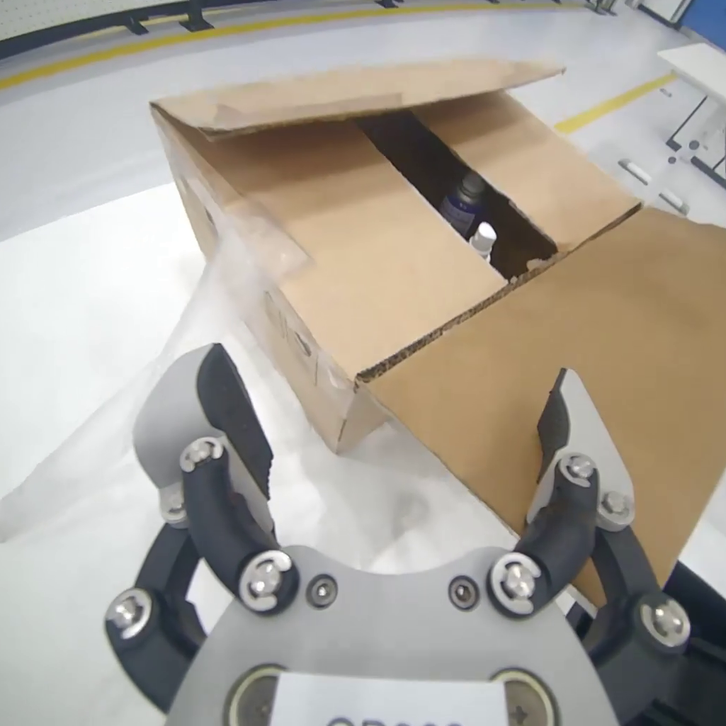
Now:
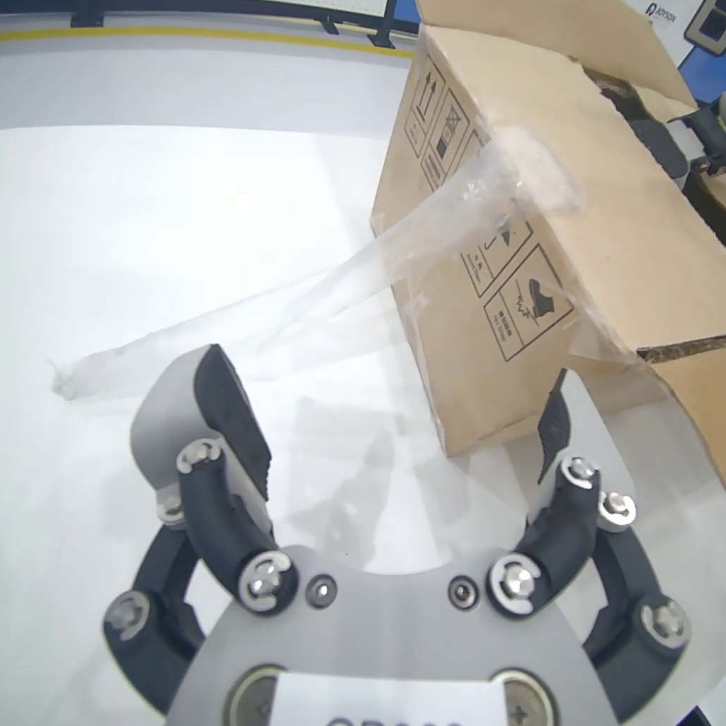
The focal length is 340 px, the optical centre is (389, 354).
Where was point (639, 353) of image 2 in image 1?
[358, 377]
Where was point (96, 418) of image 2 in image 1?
[29, 549]
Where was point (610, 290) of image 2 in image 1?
[333, 331]
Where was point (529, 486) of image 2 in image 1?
[412, 447]
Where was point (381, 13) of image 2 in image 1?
out of view
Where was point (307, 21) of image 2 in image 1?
[111, 29]
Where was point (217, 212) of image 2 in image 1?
[59, 319]
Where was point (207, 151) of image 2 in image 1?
[28, 259]
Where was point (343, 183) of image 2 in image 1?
[173, 237]
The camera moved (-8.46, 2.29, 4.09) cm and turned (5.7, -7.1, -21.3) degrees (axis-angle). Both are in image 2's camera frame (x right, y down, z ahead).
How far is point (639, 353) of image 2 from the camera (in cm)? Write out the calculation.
Same point in image 1: (358, 377)
Lens distortion: small
Without the rotation = (358, 377) rotated by (-5.7, 7.1, 21.3) degrees = (387, 405)
Disparity in x = 387 - 639 = -252 px
Pixels from centre = 387 - 389 = -2 px
Depth = (focal length * move right - pixels from centre * move ahead) / disparity = (340 * (-8.46) - (-2) * 4.09) / (-252) = (-2876.4 - (-8.18)) / (-252) = -2868.22 / (-252) = 11.4 cm
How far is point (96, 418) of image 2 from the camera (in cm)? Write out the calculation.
Same point in image 1: (29, 549)
Lens distortion: too large to triangulate
Depth ≈ 20.0 cm
